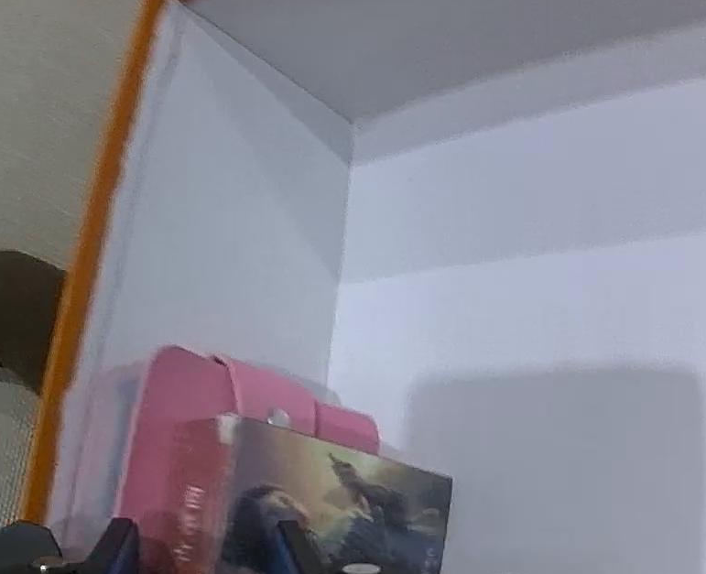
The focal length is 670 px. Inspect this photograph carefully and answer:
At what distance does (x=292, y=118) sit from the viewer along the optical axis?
0.275 metres

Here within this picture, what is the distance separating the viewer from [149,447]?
0.551 feet

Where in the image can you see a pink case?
[217,399]

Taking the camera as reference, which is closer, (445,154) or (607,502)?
(607,502)

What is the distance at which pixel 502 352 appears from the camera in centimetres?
22.2

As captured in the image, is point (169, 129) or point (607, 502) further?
point (169, 129)

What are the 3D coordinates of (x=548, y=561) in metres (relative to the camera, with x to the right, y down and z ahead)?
(0.061, 0.077, 0.185)

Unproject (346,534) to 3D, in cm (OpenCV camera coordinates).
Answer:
(0.0, 6.5, 17.3)

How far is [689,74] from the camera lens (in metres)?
0.203

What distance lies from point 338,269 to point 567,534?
141 mm

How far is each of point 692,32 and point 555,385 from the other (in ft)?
0.430

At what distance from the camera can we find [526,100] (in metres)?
0.245

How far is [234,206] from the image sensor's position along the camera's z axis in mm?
248

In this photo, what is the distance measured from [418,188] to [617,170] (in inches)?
3.26

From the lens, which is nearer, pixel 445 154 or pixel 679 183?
pixel 679 183

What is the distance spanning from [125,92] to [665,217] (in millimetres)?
180

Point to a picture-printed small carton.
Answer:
[336,528]

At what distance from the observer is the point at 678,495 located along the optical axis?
16.8cm

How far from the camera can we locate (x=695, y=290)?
0.185 meters
